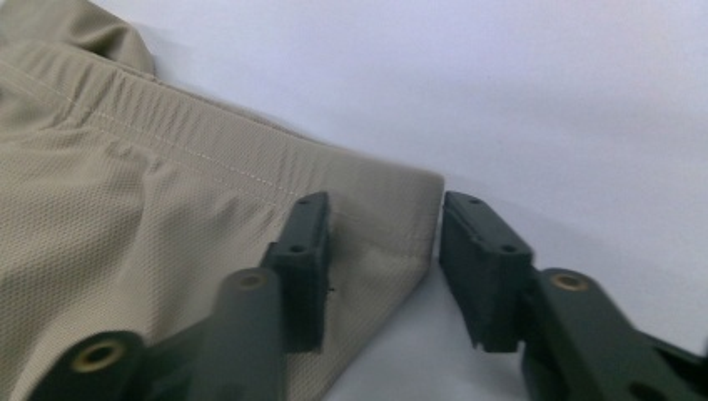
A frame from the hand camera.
Question: How far from the camera would you say point [521, 268] is? Round it.
Answer: Seen from the camera, point [521, 268] lies at a depth of 0.07 m.

Question: Can you tell how far point [413, 60] is from the camera? Round it.
Answer: The z-distance from the camera to point [413, 60] is 0.15 m.

Question: Is point [663, 258] set back farther from the camera than point [94, 39]?
Answer: Nope

Question: which of point [137, 318] and point [252, 221] does the camera see from farther away
Answer: As for point [137, 318] and point [252, 221], the farther away is point [252, 221].

